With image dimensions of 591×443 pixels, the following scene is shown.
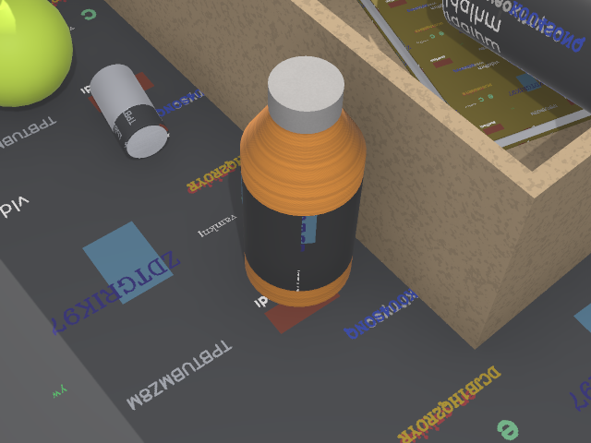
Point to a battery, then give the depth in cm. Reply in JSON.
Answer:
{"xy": [128, 112], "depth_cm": 48.2}

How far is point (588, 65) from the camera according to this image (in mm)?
441

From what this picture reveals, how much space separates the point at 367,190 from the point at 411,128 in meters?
0.06

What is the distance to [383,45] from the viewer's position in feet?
1.80

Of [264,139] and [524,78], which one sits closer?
[264,139]

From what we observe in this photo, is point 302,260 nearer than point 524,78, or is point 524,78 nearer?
point 302,260

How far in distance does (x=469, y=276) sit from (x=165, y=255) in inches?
6.08

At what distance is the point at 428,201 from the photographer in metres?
0.39

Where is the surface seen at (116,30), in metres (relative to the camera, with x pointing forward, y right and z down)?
(0.554, -0.109, -0.116)

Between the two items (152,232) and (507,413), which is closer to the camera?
(507,413)

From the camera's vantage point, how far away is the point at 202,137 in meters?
0.51

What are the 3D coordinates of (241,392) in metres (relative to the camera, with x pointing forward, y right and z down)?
(0.417, -0.025, 0.079)

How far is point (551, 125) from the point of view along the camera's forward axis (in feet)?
1.66

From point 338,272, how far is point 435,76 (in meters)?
0.15

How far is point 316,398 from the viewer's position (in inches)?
16.40

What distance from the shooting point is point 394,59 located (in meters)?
0.54

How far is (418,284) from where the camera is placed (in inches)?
17.42

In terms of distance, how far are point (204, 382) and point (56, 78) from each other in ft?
0.63
